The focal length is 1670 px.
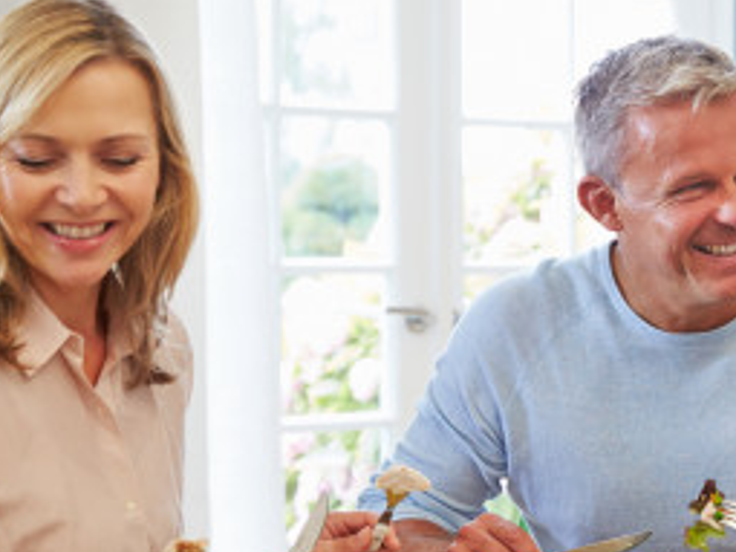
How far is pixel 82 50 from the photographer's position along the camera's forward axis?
1888 mm

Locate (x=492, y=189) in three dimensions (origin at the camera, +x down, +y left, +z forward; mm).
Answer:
(-205, -293, 3960)

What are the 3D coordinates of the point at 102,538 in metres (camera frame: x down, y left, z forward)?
(0.28, 0.28, 1.84)

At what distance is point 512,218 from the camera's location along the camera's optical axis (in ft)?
13.1

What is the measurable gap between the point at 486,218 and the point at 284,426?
72 cm

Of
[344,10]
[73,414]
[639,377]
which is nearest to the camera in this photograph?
[73,414]

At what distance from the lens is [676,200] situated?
221cm

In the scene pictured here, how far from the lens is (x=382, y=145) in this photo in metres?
3.80

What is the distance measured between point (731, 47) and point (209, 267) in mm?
1707

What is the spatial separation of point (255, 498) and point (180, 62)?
2.70 ft

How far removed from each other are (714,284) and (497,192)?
1.80 m

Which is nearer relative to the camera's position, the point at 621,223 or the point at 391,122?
the point at 621,223

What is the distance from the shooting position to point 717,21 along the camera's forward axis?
4229 millimetres

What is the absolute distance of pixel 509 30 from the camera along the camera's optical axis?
398 centimetres

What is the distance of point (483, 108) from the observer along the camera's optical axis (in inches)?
156

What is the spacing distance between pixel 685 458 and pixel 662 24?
7.24 ft

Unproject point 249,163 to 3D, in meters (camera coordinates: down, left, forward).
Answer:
(-0.21, 0.22, 3.20)

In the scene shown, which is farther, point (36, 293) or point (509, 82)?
point (509, 82)

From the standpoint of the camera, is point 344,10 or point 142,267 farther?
point 344,10

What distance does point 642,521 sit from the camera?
2.17 m

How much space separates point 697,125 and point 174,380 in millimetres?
759

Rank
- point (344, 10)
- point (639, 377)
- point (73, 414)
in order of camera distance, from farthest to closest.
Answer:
point (344, 10)
point (639, 377)
point (73, 414)

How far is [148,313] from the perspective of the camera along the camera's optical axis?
79.5 inches
